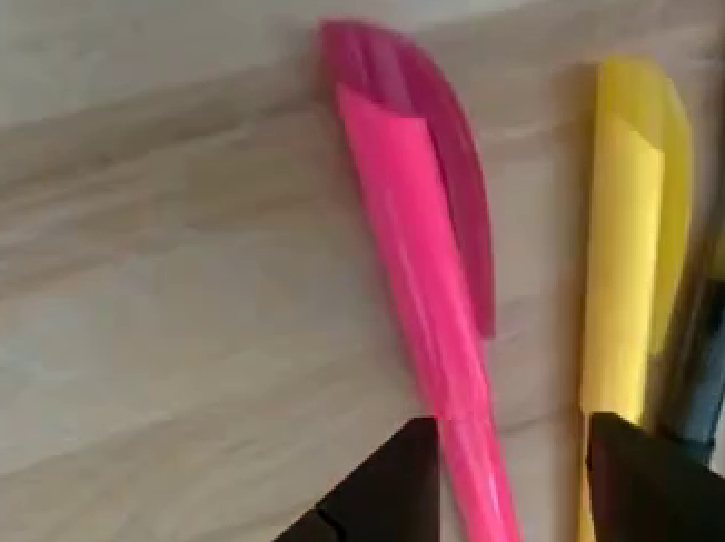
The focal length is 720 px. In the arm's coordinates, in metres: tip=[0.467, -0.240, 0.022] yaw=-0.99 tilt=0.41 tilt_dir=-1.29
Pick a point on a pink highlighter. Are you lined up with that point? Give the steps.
Pink highlighter: at (405, 125)
Going straight down, the gripper lands at: (506, 435)
Offset right in the image ≈ -0.015 m
Offset up in the image ≈ 0.048 m
Image right, in the arm's axes = (cos(yaw), sin(yaw)) = (cos(-0.99), sin(-0.99)) = (0.549, -0.836)
Image up, in the arm's axes = (-sin(yaw), cos(yaw)) = (0.836, 0.549)
Move = offset right × image right + offset up × image up = -0.015 × (0.549, -0.836) + 0.048 × (0.836, 0.549) = (0.032, 0.039) m
Goal = tip + move = (0.467, -0.240) + (0.032, 0.039) = (0.499, -0.201) m
Length of the move = √(0.032² + 0.039²) = 0.050 m
Lined up (within 0.02 m)? 0.050 ≥ 0.02, so no
